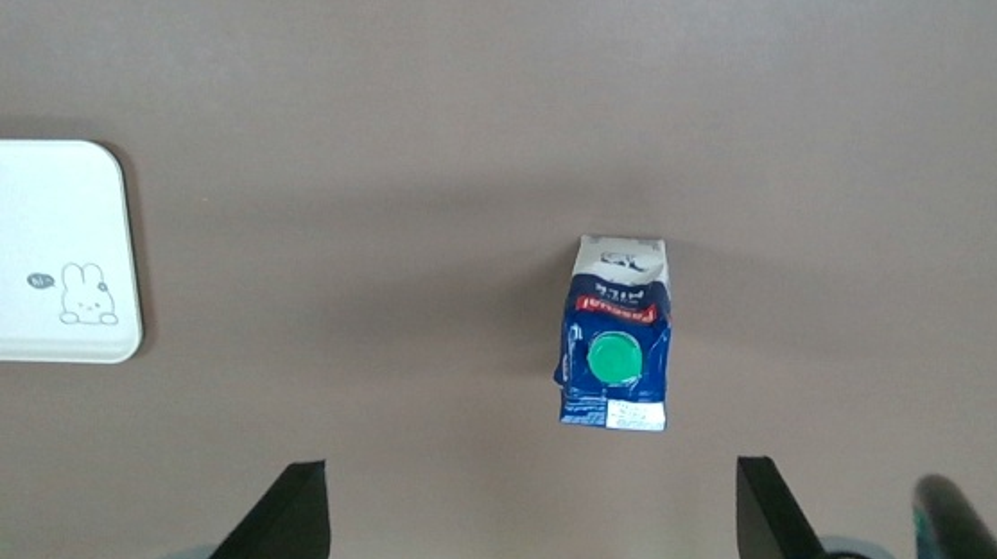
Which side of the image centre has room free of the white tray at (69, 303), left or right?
Right.
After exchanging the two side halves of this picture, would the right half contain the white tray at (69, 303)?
Yes.
